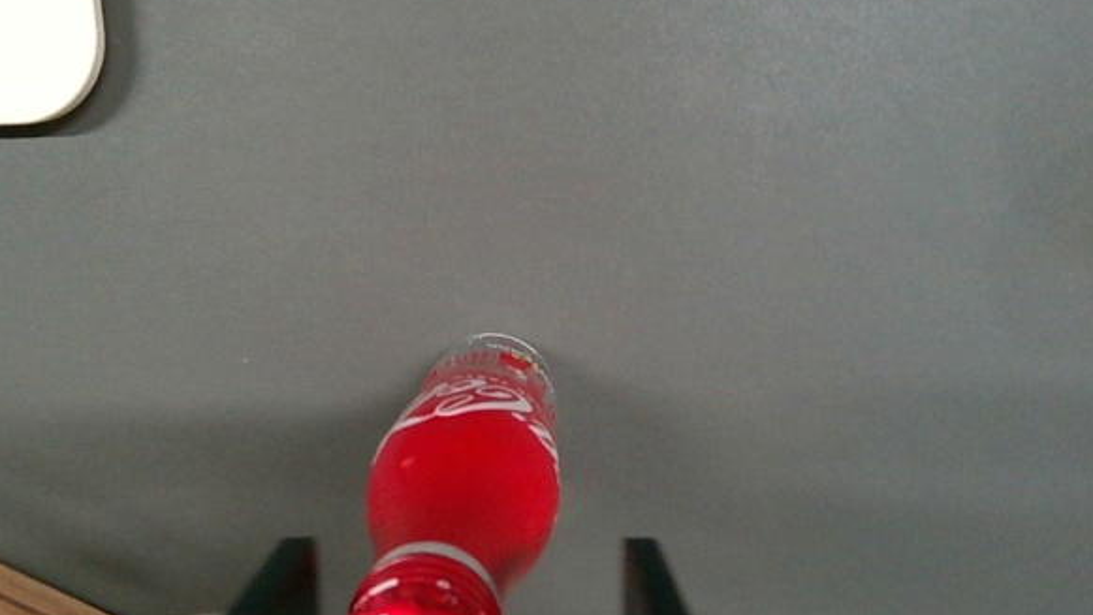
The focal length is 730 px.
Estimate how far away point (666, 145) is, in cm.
28.7
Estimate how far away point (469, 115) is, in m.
0.286
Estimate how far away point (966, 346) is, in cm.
29.7
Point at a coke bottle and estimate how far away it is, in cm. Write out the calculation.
Position in the image: (465, 469)
Endpoints: (367, 510), (531, 565)
Size in pixels = √((531 - 367)² + (565 - 510)²) = 173 px
Actual size ≈ 4.2 cm
Depth = focal length · actual size / size in pixels = 730 · 4.2 / 173 = 17.7 cm
